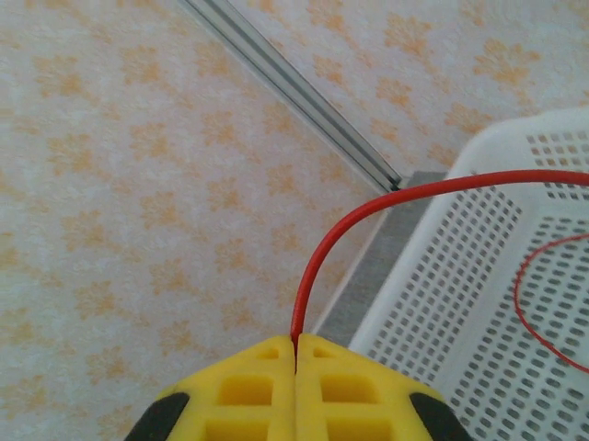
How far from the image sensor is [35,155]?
0.42 metres

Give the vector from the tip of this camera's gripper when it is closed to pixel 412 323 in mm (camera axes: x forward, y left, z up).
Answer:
(251, -110, -67)

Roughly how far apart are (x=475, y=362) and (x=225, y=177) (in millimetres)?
387

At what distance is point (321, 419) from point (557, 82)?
360 millimetres

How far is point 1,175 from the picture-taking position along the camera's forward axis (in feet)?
1.34

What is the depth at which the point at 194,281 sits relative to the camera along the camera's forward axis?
20.80 inches

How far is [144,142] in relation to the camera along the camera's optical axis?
0.47 m

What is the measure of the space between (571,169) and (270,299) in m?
0.43

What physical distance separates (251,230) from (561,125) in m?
0.40

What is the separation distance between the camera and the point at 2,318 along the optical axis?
16.83 inches

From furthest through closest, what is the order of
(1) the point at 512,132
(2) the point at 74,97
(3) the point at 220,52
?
(3) the point at 220,52 → (2) the point at 74,97 → (1) the point at 512,132

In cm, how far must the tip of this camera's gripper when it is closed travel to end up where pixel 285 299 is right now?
51.9

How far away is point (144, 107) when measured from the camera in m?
0.47

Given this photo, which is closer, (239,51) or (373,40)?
(373,40)

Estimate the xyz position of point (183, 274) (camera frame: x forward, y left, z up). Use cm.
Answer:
(52.0, 16.6, -8.2)

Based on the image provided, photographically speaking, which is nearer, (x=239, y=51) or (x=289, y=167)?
(x=239, y=51)

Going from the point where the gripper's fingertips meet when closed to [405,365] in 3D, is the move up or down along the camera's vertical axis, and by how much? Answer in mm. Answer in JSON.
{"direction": "down", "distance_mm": 107}

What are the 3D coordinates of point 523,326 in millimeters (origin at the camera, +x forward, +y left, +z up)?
(331, -209, -101)

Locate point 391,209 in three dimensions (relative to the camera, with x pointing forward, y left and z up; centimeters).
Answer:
(59.1, -15.3, 1.4)

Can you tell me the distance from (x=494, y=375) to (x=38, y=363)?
0.53 metres

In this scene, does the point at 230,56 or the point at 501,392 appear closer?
the point at 501,392

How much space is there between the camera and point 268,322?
1.947 ft

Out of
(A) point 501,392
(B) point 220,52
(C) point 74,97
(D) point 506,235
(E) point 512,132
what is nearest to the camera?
(A) point 501,392

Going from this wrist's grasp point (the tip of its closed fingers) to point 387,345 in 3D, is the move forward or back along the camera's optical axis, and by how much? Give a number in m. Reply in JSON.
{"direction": "forward", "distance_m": 0.244}

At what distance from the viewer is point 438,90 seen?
39.4 centimetres

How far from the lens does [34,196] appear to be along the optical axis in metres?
0.42

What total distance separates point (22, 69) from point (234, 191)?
0.936ft
